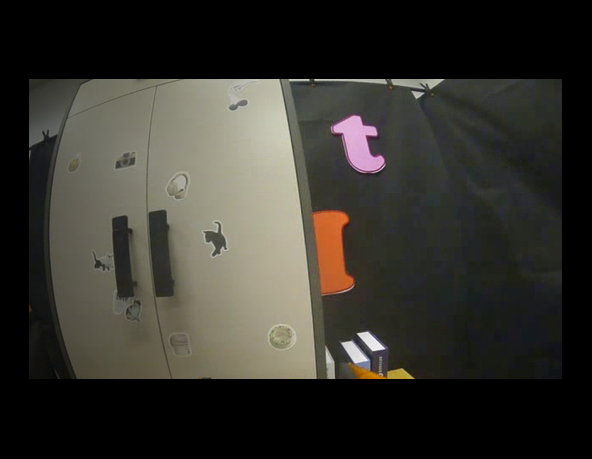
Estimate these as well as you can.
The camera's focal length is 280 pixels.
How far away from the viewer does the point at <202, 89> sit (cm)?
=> 45 cm.
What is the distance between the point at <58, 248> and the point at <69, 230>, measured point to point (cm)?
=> 5 cm.
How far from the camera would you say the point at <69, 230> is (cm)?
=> 40 cm.
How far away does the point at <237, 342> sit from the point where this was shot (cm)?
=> 39 cm.
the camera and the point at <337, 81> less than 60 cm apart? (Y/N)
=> N.
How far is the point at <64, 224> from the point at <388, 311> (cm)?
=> 101 cm.
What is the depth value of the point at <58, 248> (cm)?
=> 39 cm.
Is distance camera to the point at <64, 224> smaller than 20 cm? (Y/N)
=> N.
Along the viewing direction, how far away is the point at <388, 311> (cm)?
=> 90 cm.
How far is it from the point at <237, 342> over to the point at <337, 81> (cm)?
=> 123 cm.
